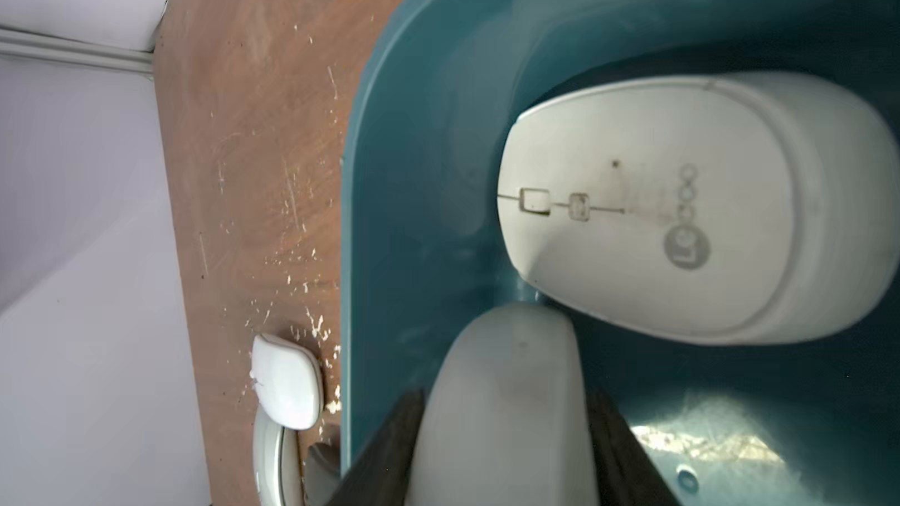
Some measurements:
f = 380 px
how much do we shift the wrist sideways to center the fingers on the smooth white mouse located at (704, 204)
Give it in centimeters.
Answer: Right: 4.0 centimeters
